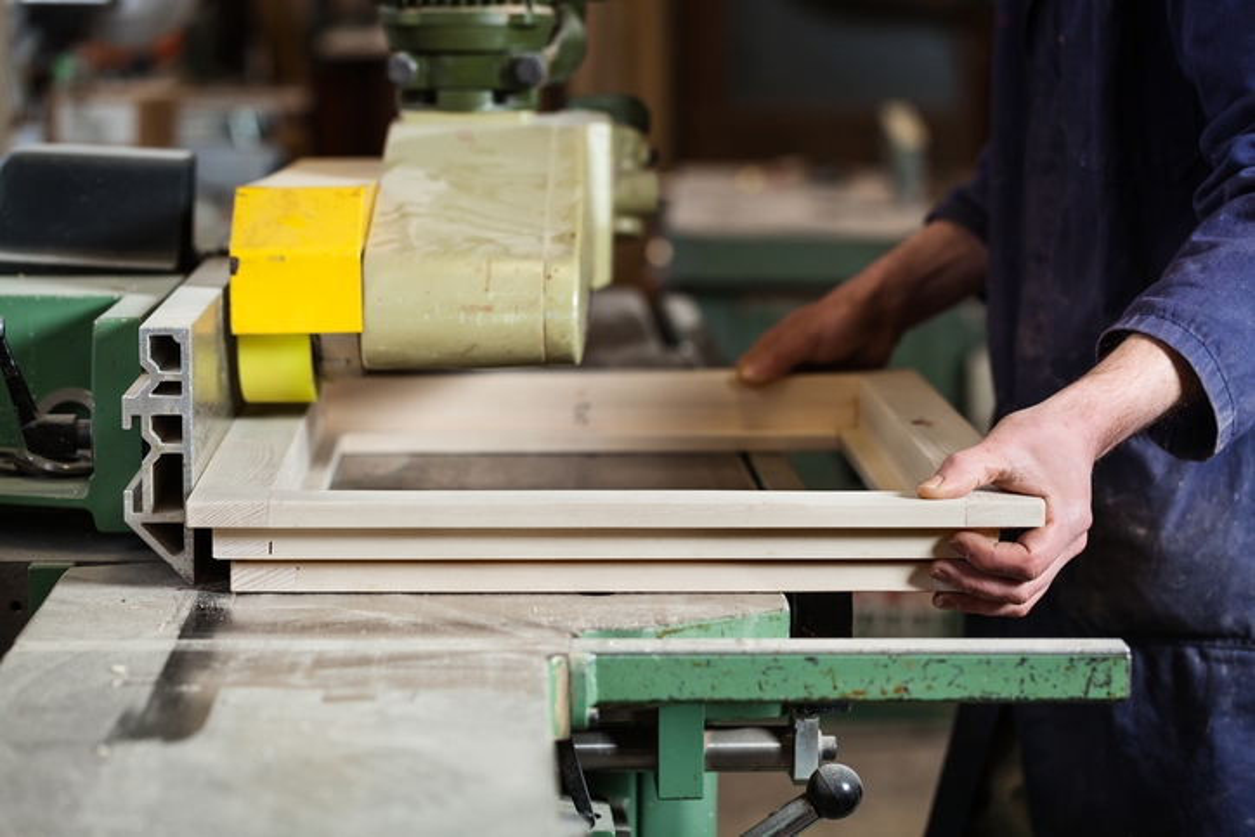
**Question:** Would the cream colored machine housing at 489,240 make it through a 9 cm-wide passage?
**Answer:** no

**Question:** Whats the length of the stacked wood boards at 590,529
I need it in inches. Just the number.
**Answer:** 21.2

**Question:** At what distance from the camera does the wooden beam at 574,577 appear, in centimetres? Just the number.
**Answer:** 137.4

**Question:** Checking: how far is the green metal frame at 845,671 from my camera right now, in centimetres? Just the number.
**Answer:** 127.2

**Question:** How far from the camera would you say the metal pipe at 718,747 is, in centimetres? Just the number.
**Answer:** 137.4

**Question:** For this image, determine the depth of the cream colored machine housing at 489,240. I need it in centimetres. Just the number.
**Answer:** 145.8

